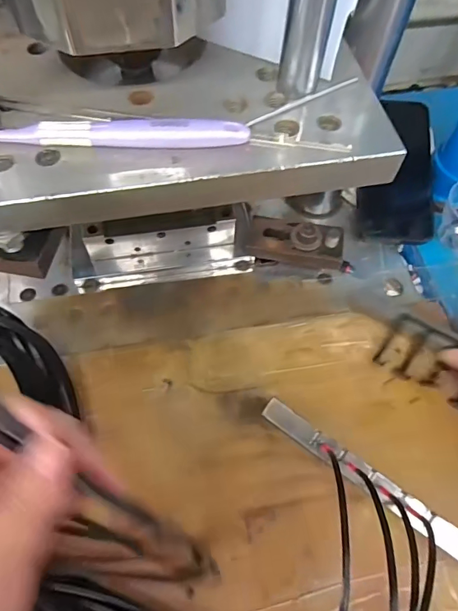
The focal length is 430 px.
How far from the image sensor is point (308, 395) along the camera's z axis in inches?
14.32

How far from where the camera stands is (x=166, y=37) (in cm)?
20.7

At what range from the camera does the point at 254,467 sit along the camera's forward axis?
0.331 metres

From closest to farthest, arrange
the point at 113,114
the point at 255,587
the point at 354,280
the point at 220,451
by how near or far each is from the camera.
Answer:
the point at 113,114
the point at 255,587
the point at 220,451
the point at 354,280

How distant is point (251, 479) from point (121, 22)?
30.3cm

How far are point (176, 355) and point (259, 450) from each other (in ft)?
0.344

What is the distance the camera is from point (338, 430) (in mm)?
356

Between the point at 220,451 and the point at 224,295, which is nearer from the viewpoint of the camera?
the point at 220,451

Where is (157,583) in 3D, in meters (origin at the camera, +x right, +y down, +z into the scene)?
(-0.050, 0.194, 0.291)

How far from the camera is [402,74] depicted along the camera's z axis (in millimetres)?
1787

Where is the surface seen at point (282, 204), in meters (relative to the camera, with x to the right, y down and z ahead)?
(0.056, -0.107, 0.458)

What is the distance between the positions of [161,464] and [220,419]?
0.059 m

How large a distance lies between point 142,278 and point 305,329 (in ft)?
0.531

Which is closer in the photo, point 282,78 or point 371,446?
point 282,78

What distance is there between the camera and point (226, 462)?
333 mm

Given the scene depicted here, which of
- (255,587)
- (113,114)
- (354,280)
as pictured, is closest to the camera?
(113,114)

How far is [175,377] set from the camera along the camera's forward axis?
0.362 m

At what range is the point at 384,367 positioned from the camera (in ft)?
1.232

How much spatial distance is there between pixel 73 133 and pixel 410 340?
317 mm

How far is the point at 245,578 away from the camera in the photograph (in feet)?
0.974

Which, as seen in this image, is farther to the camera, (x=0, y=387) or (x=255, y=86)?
(x=0, y=387)

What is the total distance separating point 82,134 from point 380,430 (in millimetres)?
312

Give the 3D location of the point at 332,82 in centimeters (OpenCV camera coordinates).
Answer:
(6.2, -13.5, 26.5)
